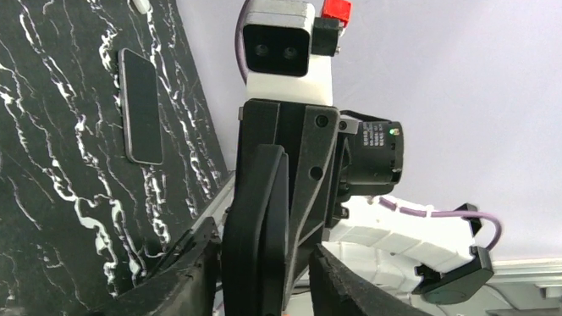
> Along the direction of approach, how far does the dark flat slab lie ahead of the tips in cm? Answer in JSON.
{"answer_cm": 33.5}
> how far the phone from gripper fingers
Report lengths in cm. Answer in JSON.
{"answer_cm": 3.6}
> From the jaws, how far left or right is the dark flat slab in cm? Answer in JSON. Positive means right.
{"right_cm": -16.7}
